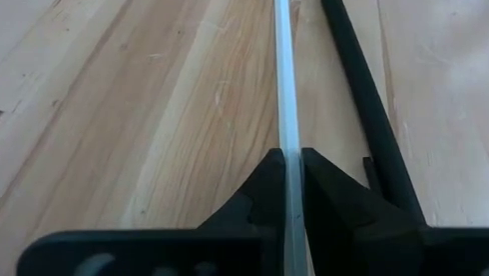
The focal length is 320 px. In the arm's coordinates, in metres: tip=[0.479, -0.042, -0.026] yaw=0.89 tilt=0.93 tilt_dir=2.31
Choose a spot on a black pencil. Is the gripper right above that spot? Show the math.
Black pencil: pixel (364, 95)
Spot straight below the gripper: (290, 164)
Gap right in the image ≈ 0.017 m
Gap up in the image ≈ 0.012 m
Image right, in the arm's axes = (cos(yaw), sin(yaw)) = (cos(0.89), sin(0.89)) = (0.629, 0.777)
Image up, in the arm's axes = (-sin(yaw), cos(yaw)) = (-0.777, 0.629)
Move = gap right × image right + gap up × image up = 0.017 × (0.629, 0.777) + 0.012 × (-0.777, 0.629) = (0.001, 0.021) m
Goal = tip + move = (0.479, -0.042) + (0.001, 0.021) = (0.480, -0.021) m
Length of the move = √(0.001² + 0.021²) = 0.021 m
Lined up (within 0.02 m)? 0.021 ≥ 0.02, so no
